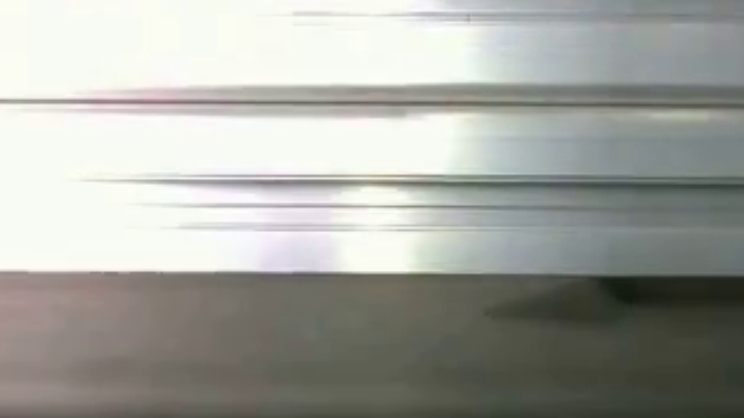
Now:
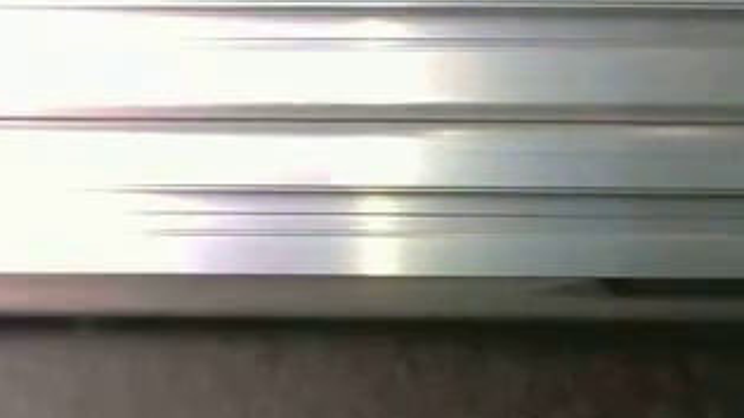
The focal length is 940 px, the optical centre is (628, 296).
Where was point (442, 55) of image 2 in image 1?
[451, 28]
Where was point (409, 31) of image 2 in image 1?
[415, 2]
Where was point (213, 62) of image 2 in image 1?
[204, 37]
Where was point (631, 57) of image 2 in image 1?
[655, 28]
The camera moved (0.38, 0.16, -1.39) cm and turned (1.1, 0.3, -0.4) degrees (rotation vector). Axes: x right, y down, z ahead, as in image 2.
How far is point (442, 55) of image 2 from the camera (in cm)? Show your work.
Same point in image 1: (451, 28)
Lens distortion: small
Without the rotation = (451, 28) rotated by (-1.1, -0.3, 0.4) degrees = (449, 46)
Parallax in y = 46 - 55 = -9 px, too small to triangulate
Depth ≈ 20.2 cm
